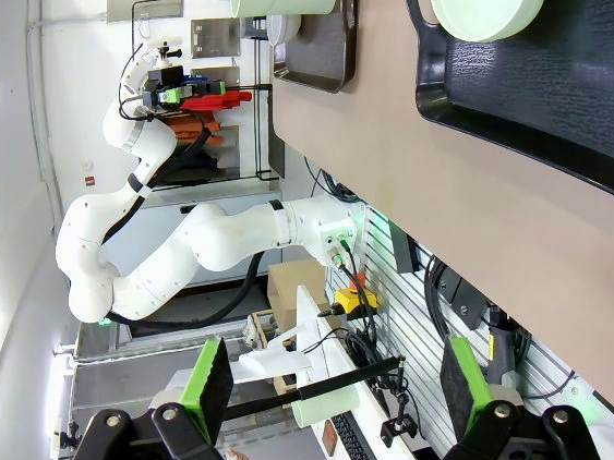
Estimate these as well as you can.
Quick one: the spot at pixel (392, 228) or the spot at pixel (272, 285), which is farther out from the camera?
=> spot at pixel (272, 285)
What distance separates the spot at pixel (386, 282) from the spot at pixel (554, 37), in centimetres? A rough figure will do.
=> 67
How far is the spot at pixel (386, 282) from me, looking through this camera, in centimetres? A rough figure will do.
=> 86
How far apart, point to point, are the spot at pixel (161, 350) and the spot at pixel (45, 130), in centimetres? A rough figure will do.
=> 284
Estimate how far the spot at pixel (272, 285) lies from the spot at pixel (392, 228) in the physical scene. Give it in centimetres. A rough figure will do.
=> 248
